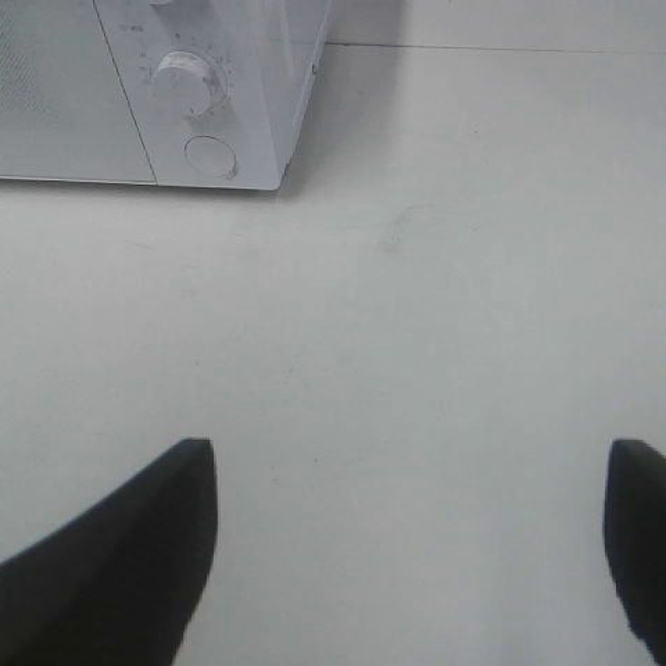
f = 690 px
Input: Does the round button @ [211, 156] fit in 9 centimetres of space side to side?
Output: yes
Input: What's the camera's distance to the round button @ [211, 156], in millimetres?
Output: 499
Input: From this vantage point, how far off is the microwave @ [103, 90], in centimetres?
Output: 46.6
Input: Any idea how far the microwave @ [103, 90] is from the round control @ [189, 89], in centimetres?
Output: 7.0
